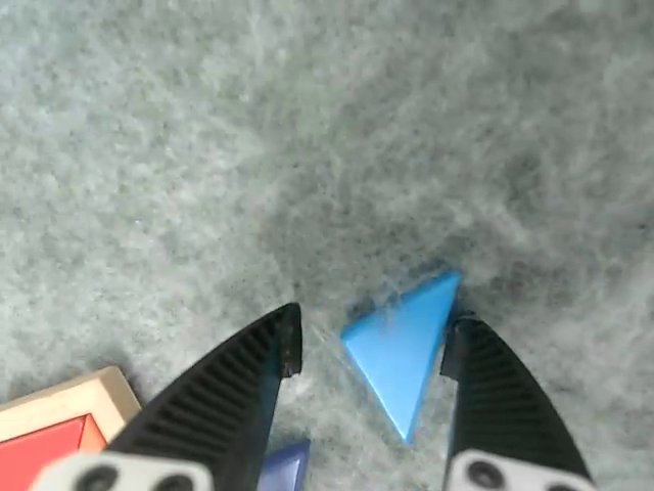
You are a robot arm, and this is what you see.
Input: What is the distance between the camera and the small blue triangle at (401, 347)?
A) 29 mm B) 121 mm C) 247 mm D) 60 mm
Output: B
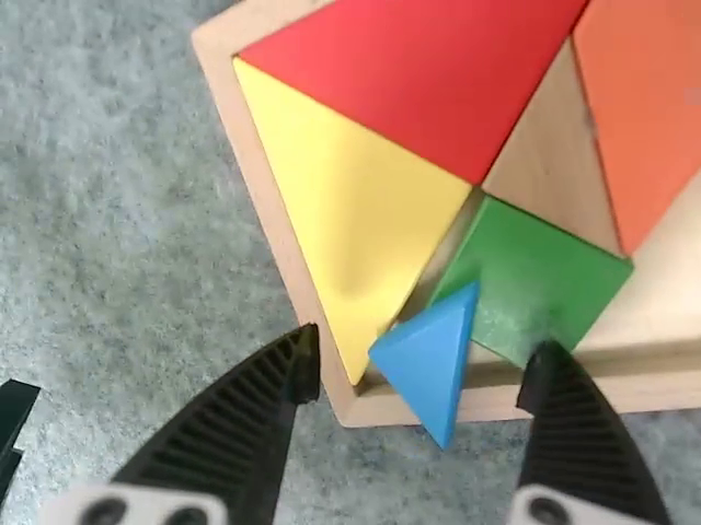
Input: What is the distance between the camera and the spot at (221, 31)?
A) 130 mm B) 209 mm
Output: A
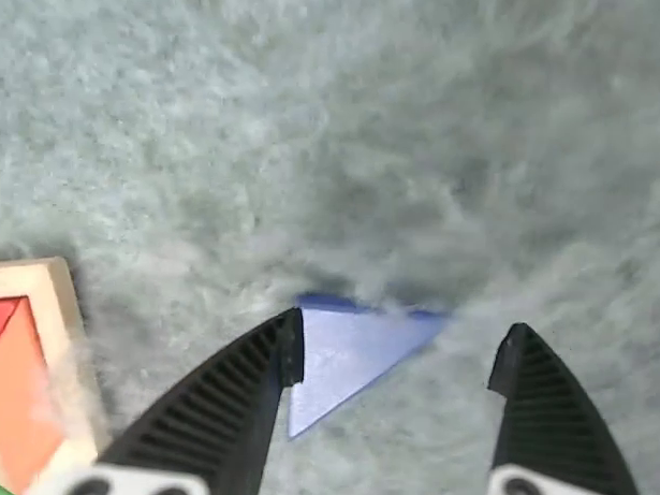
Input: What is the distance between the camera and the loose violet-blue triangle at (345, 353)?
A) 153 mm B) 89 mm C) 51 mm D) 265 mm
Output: A
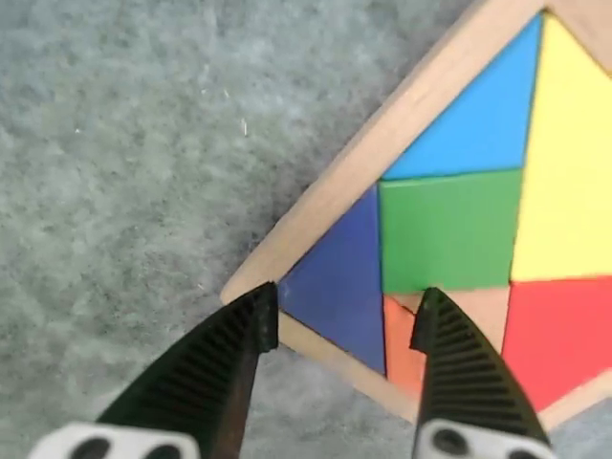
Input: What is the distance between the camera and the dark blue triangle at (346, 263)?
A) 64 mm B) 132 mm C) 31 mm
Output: B
